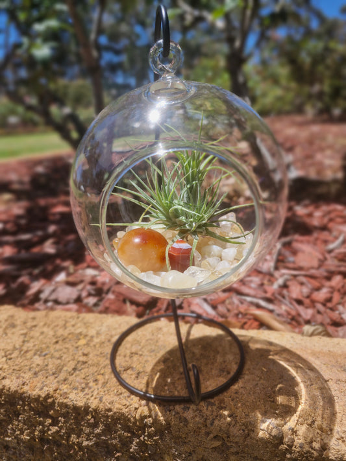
Input: In this picture, how far from the camera is the white quartz pebble located at 177,280?
[A] 17 cm
[B] 9 cm
[C] 58 cm
[D] 31 cm
Output: [D]
Input: From the camera, how far is the black metal stand located at 191,384?
[A] 11 cm
[B] 66 cm
[C] 36 cm
[D] 20 cm
Output: [C]
Input: Find the depth of the green spiky plant.
[A] 8 cm
[B] 70 cm
[C] 16 cm
[D] 34 cm
Output: [D]
Input: camera to the spot at pixel 265,378 distance pls
[A] 37 cm
[B] 20 cm
Output: [A]
Input: Work out whether the spot at pixel 116,380 or the black metal hook is the more distant one.
[A] the spot at pixel 116,380
[B] the black metal hook
Output: [A]
